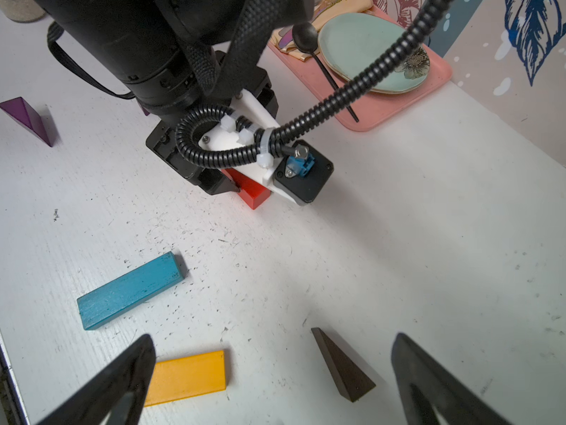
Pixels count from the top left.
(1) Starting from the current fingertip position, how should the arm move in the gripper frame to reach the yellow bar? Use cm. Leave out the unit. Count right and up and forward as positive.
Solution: (-7.5, -12.5, 6.2)
